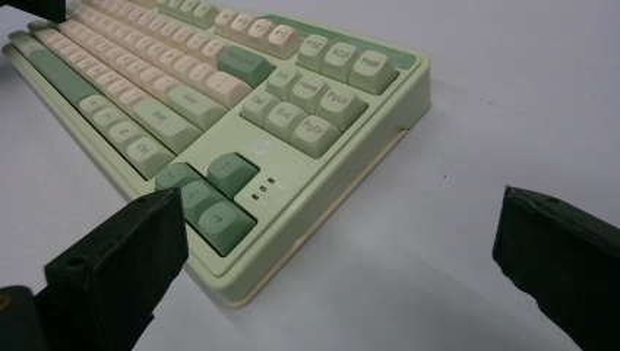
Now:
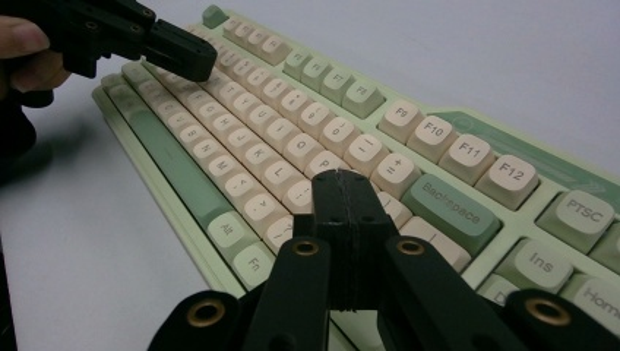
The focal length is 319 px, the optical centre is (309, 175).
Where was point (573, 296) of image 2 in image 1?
[294, 87]
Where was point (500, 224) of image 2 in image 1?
[274, 67]
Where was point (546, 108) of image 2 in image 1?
[354, 21]
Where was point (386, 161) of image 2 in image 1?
[208, 45]
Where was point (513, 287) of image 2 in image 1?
[266, 93]
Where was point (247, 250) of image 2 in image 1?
[104, 110]
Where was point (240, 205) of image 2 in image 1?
[105, 87]
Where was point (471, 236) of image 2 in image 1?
[247, 72]
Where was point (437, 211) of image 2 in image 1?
[231, 64]
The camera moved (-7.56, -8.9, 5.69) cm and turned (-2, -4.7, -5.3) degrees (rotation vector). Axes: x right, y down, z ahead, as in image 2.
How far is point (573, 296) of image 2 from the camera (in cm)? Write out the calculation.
In image 1: (294, 87)
Lens distortion: small
With the camera's turn undone = (294, 87) rotated by (2, 4.7, 5.3) degrees = (329, 75)
Shift in x = 329 - 573 = -244 px
Pixels from centre = 329 - 309 = 20 px
Depth = (focal length * move right - pixels from centre * move ahead) / shift = (319 * (-7.56) - 20 * 5.69) / (-244) = (-2411.64 - 113.8) / (-244) = -2525.44 / (-244) = 10.4 cm
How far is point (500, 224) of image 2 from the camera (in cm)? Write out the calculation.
In image 1: (274, 67)
Lens distortion: small
With the camera's turn undone = (274, 67) rotated by (2, 4.7, 5.3) degrees = (311, 53)
Shift in x = 311 - 500 = -189 px
Pixels from centre = 311 - 309 = 2 px
Depth = (focal length * move right - pixels from centre * move ahead) / shift = (319 * (-7.56) - 2 * 5.69) / (-189) = (-2411.64 - 11.38) / (-189) = -2423.02 / (-189) = 12.8 cm
